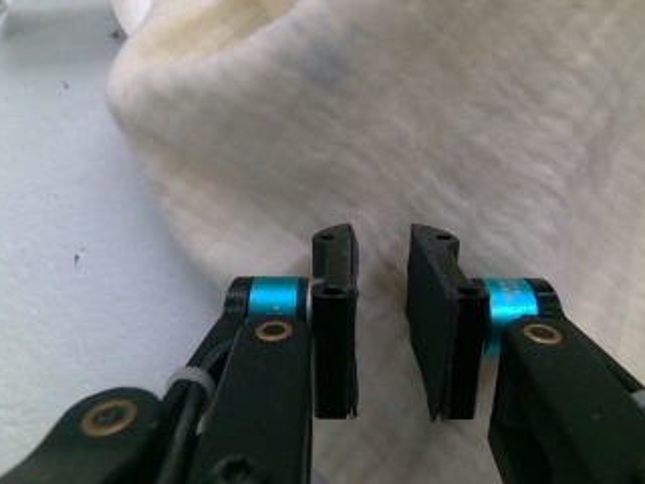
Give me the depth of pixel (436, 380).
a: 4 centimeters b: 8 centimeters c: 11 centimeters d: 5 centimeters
b
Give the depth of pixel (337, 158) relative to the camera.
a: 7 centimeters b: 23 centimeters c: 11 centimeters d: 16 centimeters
c
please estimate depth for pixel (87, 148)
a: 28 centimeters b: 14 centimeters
b
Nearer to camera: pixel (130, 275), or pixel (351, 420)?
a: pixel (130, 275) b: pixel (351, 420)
b
